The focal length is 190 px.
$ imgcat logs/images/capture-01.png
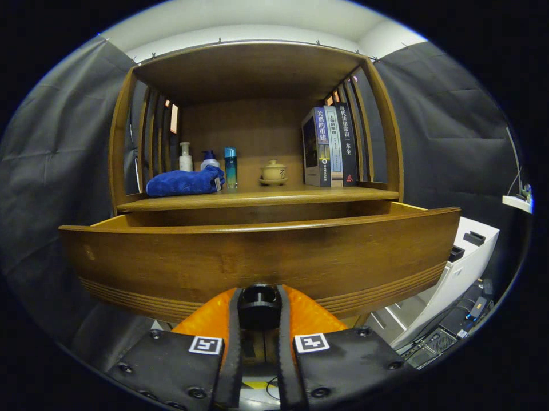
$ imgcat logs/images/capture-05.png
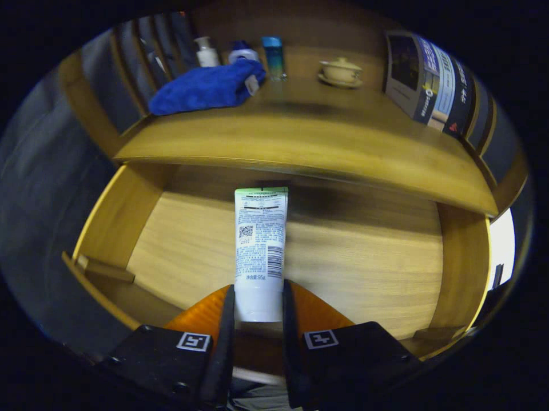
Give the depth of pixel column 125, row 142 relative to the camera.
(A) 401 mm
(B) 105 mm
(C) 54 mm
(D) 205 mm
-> (D) 205 mm
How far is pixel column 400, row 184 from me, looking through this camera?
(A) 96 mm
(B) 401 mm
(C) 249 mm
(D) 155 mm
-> (D) 155 mm
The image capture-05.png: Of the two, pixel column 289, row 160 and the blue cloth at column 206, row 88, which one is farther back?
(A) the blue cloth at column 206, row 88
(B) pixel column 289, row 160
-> (A) the blue cloth at column 206, row 88
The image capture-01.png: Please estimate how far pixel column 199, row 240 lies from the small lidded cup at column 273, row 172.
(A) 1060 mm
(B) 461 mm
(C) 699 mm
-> (B) 461 mm
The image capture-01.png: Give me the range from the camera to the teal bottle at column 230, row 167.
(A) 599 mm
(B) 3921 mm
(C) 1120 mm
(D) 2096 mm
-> (A) 599 mm
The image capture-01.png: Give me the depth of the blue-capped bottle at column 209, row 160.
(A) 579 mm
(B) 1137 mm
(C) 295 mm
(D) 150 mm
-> (A) 579 mm
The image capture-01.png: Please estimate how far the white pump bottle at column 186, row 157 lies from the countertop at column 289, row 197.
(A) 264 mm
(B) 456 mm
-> (B) 456 mm
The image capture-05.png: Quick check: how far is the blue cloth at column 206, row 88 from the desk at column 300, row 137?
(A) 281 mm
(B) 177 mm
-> (B) 177 mm
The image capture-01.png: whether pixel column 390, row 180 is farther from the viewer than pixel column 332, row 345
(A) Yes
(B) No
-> (A) Yes
